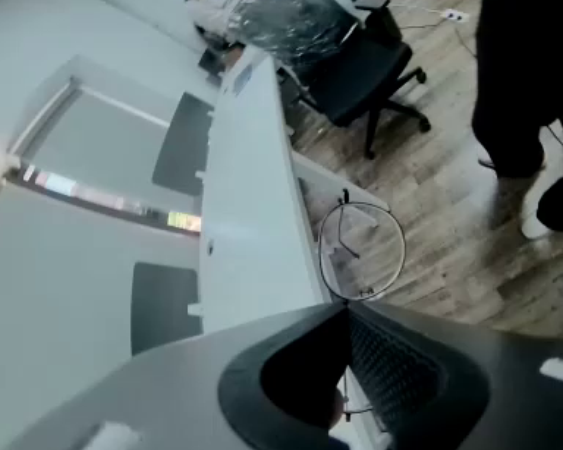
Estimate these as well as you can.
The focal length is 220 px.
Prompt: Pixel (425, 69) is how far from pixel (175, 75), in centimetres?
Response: 229.5 cm.

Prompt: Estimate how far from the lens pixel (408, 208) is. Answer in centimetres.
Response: 126.3 cm.

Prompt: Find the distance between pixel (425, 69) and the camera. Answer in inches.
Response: 47.9 in.

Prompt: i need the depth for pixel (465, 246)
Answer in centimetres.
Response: 96.7 cm.

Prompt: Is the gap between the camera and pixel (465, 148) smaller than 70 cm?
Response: No.

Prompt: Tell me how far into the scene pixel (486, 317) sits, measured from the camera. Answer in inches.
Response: 32.8 in.

